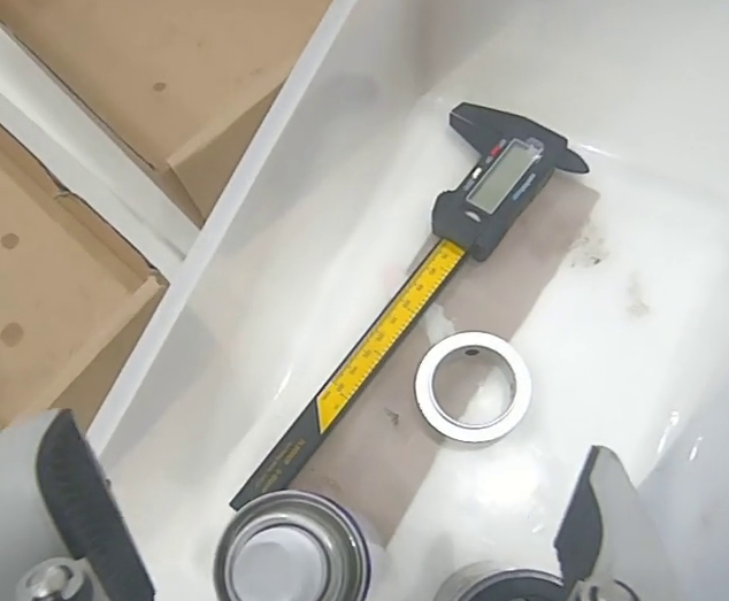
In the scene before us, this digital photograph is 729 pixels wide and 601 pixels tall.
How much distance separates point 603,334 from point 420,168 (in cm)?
12.4

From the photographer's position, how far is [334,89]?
0.227 meters

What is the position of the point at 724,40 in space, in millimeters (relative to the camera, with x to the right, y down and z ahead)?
(136, -98, 233)

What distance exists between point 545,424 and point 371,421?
7.7cm

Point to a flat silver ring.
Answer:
[472, 385]

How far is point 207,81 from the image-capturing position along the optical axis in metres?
0.344

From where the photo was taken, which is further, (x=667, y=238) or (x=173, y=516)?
(x=667, y=238)

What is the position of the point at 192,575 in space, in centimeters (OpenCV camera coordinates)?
(-7.7, 12.1, 22.4)

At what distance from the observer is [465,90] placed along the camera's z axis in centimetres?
31.5

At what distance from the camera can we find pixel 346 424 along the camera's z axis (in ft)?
0.814

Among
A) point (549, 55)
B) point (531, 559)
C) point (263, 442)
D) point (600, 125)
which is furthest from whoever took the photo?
point (600, 125)

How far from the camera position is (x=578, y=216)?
28.5 centimetres

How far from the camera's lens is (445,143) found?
0.312 metres

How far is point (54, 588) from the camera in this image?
0.249 feet

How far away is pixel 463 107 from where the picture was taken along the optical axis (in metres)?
0.307

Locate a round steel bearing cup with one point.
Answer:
[293, 570]

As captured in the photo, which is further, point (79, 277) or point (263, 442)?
point (79, 277)

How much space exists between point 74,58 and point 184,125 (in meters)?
0.099

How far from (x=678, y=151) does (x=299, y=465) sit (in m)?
0.234

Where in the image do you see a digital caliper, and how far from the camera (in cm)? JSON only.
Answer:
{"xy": [403, 320], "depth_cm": 26.0}
